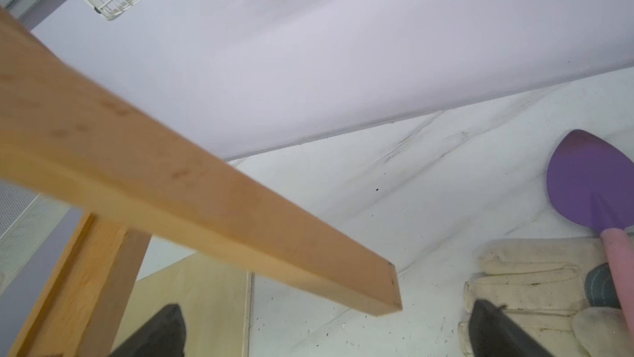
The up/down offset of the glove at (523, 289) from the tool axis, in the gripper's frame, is 0.125 m down.
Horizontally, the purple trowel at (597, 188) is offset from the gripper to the right.
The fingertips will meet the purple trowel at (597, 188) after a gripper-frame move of 0.258 m right, 0.068 m down and 0.176 m forward.
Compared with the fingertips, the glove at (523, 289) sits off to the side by 0.170 m right.
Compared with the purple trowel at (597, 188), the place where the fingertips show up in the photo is lower.
